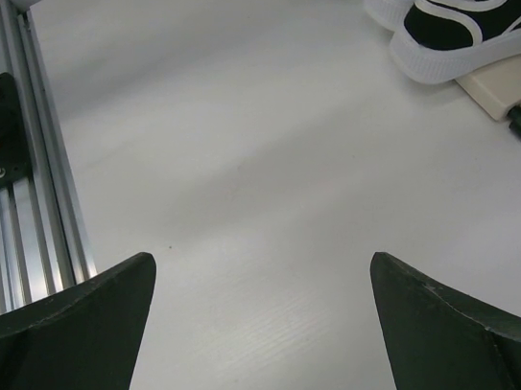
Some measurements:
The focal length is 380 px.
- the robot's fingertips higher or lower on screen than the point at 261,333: higher
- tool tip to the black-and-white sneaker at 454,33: 31 centimetres
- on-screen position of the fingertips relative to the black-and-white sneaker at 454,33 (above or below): below
